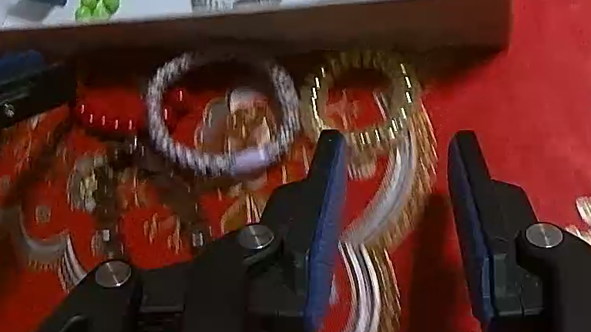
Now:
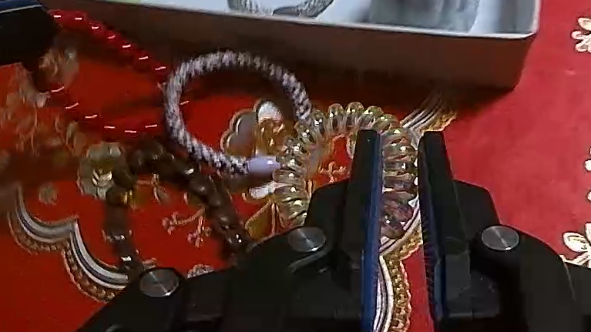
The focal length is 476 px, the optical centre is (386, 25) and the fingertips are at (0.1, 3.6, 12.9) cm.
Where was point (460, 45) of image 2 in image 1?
[432, 2]
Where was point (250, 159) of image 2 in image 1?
[220, 154]
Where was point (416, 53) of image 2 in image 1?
[385, 19]
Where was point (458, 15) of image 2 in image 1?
out of view
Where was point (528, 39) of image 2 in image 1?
out of view
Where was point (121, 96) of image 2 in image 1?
[106, 112]
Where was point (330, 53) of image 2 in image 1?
[298, 33]
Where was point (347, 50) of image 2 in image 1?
[314, 28]
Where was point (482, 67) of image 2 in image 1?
[462, 21]
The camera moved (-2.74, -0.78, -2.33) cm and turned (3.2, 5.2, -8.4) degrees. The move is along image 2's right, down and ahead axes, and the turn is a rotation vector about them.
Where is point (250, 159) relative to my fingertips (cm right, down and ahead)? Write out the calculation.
Same point in image 1: (220, 154)
Lens distortion: large, but it has little effect on this depth
Corrected for the turn = (220, 154) rotated by (-3.2, -5.2, 8.4) degrees = (146, 158)
Shift in x = 146 - 250 = -104 px
Pixels from centre = 146 - 386 = -240 px
Depth = (focal length * move right - pixels from centre * move ahead) / shift = (476 * (-2.74) - (-240) * (-2.33)) / (-104) = (-1304.24 - 559.2) / (-104) = -1863.44 / (-104) = 17.9 cm
Right of the camera ~ -5.4 cm
Down from the camera ~ 5.4 cm
From the fingertips = (right, down, depth) - fingertips = (-5.4, 5.4, 17.9) - (0.1, 3.6, 12.9) = (-5.5, 1.8, 5.0) cm
Between the fingers? no
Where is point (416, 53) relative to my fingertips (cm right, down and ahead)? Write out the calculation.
Same point in image 1: (385, 19)
Lens distortion: small
Corrected for the turn = (385, 19) rotated by (-3.2, -5.2, 8.4) degrees = (341, 42)
Shift in x = 341 - 416 = -75 px
Pixels from centre = 341 - 386 = -45 px
Depth = (focal length * move right - pixels from centre * move ahead) / shift = (476 * (-2.74) - (-45) * (-2.33)) / (-75) = (-1304.24 - 104.85) / (-75) = -1409.09 / (-75) = 18.8 cm
Right of the camera = (x - centre x) * depth / focal length = (416 - 386) * 18.8 / 476 = 1.2 cm
Down from the camera = (y - centre y) * depth / focal length = (53 - 25) * 18.8 / 476 = 1.1 cm
From the fingertips = (right, down, depth) - fingertips = (1.2, 1.1, 18.8) - (0.1, 3.6, 12.9) = (1.1, -2.5, 5.9) cm
Between the fingers? no
